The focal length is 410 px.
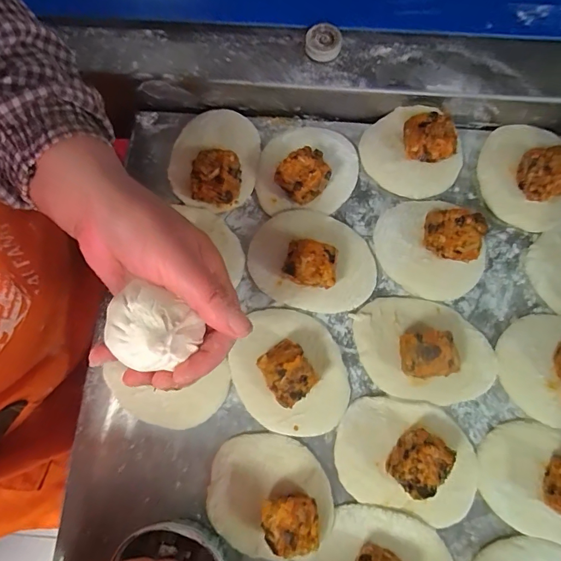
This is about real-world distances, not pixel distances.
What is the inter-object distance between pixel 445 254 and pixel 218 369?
0.205m

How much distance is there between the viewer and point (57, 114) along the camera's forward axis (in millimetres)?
234

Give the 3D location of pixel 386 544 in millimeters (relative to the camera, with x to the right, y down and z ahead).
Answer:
(77, 192, 300)

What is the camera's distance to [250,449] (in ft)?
1.049

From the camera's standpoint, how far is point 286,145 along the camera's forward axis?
0.374 meters

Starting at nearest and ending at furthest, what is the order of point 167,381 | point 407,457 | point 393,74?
point 167,381 < point 407,457 < point 393,74

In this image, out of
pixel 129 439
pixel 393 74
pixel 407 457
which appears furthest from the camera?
pixel 393 74

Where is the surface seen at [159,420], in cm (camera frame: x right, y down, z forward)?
(-9.5, 11.1, 32.7)

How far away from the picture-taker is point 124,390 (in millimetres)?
332

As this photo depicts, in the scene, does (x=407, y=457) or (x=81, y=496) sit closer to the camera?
(x=407, y=457)

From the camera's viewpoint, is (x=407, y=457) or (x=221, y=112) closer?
(x=407, y=457)

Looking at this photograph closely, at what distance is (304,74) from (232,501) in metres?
0.351

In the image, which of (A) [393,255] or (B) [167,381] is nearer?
(B) [167,381]

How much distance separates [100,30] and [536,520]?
536 millimetres

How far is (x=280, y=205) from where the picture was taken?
0.361 metres

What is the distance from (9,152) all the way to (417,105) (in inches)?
12.47

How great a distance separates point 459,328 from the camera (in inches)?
13.26

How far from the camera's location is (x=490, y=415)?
1.082ft

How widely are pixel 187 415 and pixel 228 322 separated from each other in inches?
5.72

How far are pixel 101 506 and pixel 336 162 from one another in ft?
1.129

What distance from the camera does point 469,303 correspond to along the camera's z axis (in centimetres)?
34.8

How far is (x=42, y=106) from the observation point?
0.770ft

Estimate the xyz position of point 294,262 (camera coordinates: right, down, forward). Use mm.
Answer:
(11, -14, 319)
